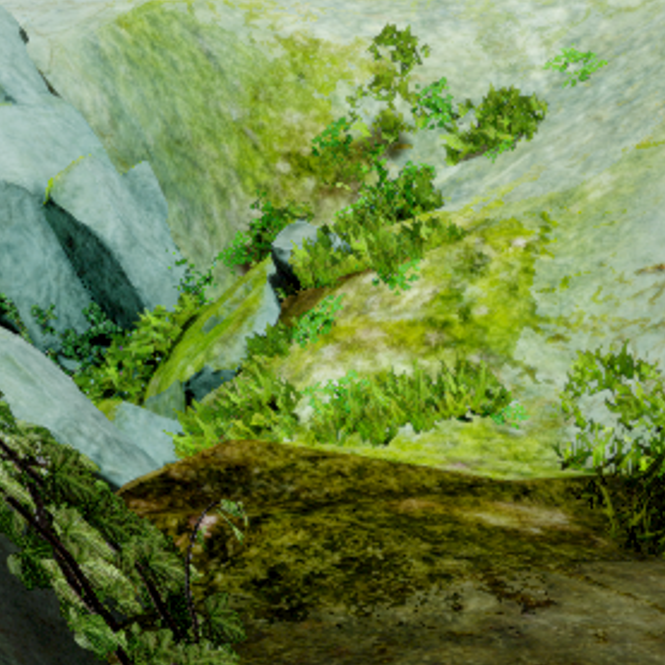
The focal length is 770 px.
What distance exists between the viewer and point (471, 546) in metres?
3.29

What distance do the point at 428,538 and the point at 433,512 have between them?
44cm

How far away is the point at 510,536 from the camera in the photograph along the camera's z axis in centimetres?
359

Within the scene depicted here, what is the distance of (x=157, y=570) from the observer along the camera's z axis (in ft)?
7.40

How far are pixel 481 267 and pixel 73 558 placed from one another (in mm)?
6379

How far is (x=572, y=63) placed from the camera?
1095cm

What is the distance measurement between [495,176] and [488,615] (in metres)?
7.96

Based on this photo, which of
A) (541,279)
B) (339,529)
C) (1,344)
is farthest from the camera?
(541,279)

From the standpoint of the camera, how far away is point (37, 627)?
1841 mm

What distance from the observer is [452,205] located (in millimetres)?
9495

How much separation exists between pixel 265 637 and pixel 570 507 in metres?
2.44

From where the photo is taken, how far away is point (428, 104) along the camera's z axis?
459 inches

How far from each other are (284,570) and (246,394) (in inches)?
174

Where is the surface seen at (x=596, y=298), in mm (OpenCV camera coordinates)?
(2257, -265, 6855)

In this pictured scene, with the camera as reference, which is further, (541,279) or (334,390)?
(541,279)

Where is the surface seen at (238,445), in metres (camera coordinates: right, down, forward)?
(-0.56, 0.67, 4.40)

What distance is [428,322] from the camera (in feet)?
23.6

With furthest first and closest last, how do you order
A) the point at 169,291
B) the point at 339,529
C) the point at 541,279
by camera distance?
the point at 169,291 → the point at 541,279 → the point at 339,529

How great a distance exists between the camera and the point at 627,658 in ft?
7.94

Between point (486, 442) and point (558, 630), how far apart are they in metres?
3.13

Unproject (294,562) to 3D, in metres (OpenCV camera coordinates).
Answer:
(-0.15, 0.87, 2.82)

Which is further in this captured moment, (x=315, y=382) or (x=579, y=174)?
(x=579, y=174)

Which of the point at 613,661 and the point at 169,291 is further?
the point at 169,291
